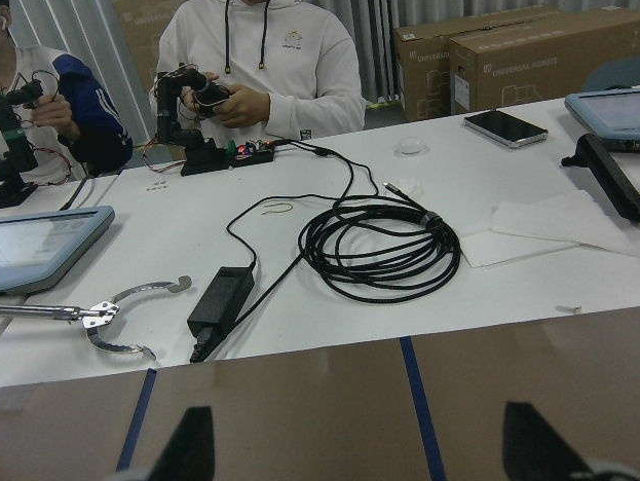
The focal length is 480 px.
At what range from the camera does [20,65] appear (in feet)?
4.297

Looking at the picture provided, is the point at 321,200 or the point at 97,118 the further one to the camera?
the point at 97,118

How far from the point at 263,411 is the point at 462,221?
0.427 m

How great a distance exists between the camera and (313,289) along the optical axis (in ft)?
2.057

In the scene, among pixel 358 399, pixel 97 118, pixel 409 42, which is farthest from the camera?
pixel 409 42

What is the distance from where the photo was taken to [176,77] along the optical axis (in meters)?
0.985

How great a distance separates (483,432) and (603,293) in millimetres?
286

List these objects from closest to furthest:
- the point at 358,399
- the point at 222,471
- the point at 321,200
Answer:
the point at 222,471
the point at 358,399
the point at 321,200

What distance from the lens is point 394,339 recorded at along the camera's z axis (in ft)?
1.413

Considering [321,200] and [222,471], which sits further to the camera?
[321,200]

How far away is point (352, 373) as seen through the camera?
16.07 inches

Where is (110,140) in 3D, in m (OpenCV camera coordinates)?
(-0.601, -0.287, 1.372)

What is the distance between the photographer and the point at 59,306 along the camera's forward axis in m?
0.638

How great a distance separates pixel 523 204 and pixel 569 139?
236 millimetres

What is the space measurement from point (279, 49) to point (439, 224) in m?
0.783

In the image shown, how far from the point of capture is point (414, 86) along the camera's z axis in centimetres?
278.5

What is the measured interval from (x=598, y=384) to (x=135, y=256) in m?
0.657

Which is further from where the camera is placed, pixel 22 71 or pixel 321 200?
pixel 22 71

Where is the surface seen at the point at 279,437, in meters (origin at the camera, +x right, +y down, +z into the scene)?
(-0.031, 0.153, 0.370)

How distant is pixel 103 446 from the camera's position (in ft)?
1.277

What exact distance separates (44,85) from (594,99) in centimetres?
134.4

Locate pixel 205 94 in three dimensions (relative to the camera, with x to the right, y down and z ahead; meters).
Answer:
(-0.257, -0.330, 1.078)

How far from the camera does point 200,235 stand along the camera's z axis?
2.580 ft
